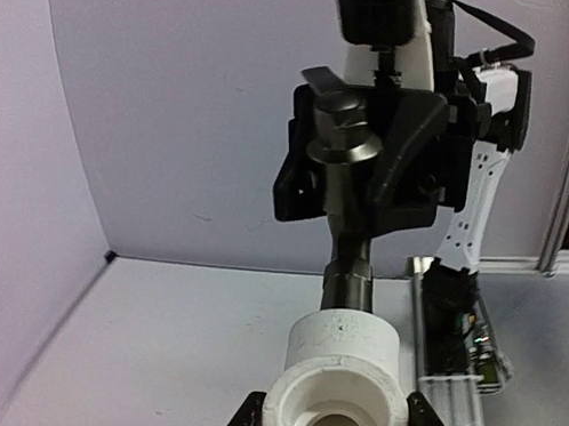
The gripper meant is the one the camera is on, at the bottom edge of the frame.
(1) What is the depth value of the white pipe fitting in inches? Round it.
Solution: 3 inches
